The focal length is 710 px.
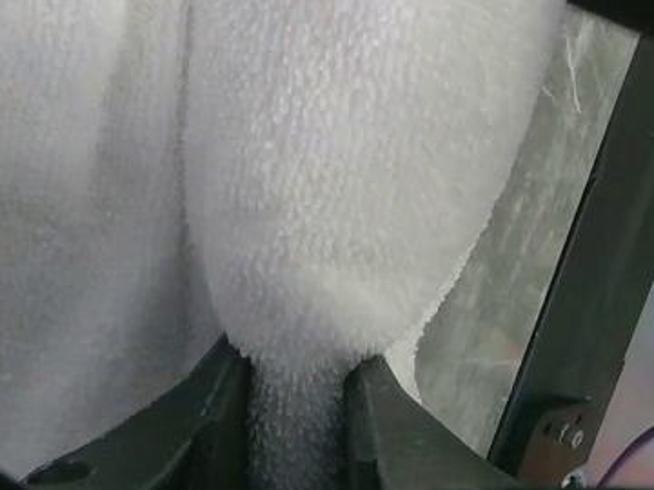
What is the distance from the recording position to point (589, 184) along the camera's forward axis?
299 mm

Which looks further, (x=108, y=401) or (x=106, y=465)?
(x=108, y=401)

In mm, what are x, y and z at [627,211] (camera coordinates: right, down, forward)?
(140, -16, 328)

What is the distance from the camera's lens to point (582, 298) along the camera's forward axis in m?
0.327

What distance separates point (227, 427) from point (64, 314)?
56 mm

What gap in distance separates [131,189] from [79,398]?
0.044 metres

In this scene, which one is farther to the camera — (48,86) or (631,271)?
(631,271)

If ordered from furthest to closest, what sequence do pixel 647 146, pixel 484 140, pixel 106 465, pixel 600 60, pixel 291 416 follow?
1. pixel 647 146
2. pixel 600 60
3. pixel 484 140
4. pixel 291 416
5. pixel 106 465

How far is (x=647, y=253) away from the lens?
365mm

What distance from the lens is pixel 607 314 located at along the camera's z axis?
354 millimetres

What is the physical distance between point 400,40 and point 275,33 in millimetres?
19

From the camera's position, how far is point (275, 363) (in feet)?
0.384

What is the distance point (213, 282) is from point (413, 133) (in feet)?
0.139

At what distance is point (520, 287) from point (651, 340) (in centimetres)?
19.7

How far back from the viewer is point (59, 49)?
0.373 feet

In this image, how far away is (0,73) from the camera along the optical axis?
0.356 feet

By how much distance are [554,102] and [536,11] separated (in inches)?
5.71

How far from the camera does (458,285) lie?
0.244m

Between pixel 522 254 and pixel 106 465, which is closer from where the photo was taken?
pixel 106 465

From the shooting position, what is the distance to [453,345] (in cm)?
25.5

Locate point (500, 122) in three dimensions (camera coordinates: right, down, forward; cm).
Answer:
(2.9, -2.1, 12.0)

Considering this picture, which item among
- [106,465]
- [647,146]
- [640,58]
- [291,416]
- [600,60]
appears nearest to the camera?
[106,465]

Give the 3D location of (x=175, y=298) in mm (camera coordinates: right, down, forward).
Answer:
(-31, 11, 145)
